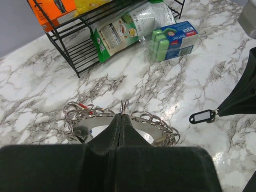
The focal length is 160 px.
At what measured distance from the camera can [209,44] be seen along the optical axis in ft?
1.682

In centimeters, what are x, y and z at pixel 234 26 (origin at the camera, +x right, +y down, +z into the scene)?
(37.5, -25.6, 55.2)

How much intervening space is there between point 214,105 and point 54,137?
413 mm

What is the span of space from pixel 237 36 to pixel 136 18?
36.3cm

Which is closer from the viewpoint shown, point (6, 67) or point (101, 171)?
point (101, 171)

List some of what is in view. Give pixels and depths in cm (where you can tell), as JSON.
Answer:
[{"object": "desk", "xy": [40, 80], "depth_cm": 45.3}, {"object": "keyring", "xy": [142, 116]}]

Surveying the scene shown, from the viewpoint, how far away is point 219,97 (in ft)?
1.376

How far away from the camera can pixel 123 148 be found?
0.111 feet

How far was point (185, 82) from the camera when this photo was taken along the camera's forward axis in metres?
0.443

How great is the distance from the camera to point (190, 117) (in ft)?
1.023

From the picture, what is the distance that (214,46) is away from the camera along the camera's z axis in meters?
0.509

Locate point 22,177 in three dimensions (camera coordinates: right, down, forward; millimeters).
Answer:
(-20, 15, 30)

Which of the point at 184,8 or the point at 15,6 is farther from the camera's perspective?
the point at 184,8

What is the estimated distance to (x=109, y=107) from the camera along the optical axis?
16.11 inches

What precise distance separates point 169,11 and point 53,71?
1.288 ft

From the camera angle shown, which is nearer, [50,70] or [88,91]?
[88,91]

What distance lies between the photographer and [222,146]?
0.360m

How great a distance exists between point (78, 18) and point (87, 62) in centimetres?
16.2
